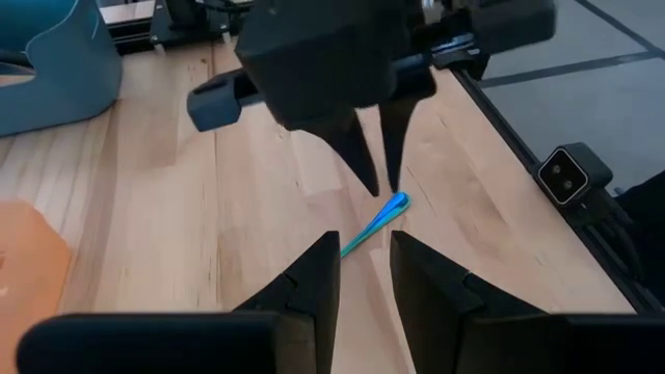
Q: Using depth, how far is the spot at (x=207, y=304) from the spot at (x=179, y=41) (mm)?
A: 433 millimetres
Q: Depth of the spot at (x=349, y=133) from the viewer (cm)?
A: 19.5 centimetres
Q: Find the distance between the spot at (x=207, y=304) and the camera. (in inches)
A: 11.6 inches
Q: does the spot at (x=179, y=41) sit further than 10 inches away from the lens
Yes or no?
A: Yes
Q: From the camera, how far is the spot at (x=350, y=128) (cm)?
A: 19.8 centimetres
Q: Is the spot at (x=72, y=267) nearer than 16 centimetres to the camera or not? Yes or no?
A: No
